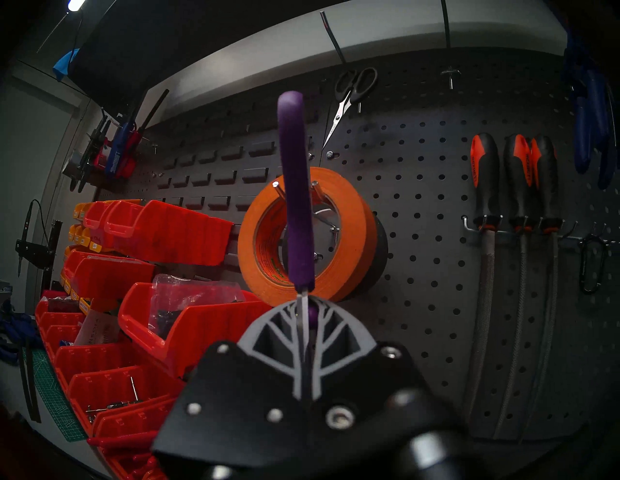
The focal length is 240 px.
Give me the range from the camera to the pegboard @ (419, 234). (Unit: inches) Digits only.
10.4
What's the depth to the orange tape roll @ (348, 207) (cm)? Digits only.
16.9
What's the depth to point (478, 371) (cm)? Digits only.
18.3
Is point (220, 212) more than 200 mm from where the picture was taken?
Yes
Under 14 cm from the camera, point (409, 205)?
No
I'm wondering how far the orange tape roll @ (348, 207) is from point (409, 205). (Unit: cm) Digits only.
14.3
